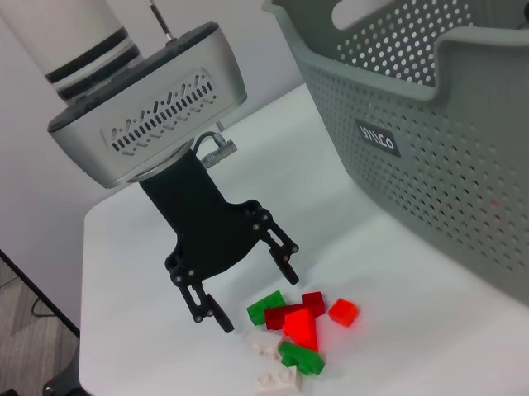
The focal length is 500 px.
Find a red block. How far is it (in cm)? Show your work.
Location: (344, 311)
Edges: (334, 304), (354, 320)
Apparent size = √((354 − 334)² + (320 − 304)²) = 26 px
Actual size ≈ 1.8 cm
Depth = focal length × actual size / apparent size = 500 × 1.8 / 26 = 34.6 cm
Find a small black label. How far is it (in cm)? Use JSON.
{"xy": [377, 136], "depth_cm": 35.5}
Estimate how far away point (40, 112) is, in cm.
71.4
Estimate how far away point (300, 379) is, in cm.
35.3
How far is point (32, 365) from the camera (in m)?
1.899
